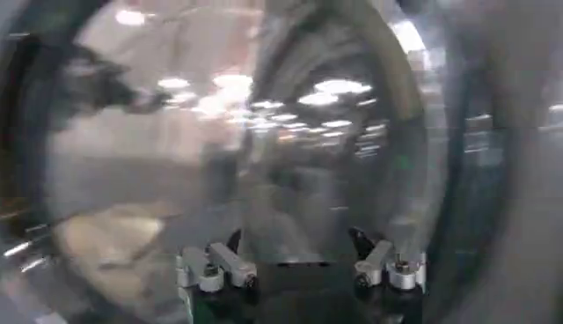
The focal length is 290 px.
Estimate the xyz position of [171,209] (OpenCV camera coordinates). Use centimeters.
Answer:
(-9.4, 3.4, 24.2)

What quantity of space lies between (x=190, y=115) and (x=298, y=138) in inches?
3.51

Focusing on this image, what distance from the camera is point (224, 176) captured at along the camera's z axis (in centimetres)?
23.9

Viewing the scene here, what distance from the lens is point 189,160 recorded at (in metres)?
0.238

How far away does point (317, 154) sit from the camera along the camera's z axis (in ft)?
0.763

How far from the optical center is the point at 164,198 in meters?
0.242

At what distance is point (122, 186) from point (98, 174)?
2.1 centimetres

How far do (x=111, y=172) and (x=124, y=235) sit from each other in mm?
54

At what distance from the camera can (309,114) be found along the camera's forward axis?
233 mm

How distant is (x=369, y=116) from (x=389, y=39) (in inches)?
2.28

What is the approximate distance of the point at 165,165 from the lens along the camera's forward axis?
23.8cm

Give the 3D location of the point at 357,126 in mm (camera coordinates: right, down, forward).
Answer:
(58, -33, 233)

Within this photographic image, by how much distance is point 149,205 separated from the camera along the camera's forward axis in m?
0.242

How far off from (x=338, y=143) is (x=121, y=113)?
0.581 ft

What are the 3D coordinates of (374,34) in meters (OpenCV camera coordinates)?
(0.066, -0.097, 0.212)

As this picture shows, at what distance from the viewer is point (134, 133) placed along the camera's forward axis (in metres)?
0.236

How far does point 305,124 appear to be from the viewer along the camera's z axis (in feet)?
0.764

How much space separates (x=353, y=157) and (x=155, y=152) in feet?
0.528
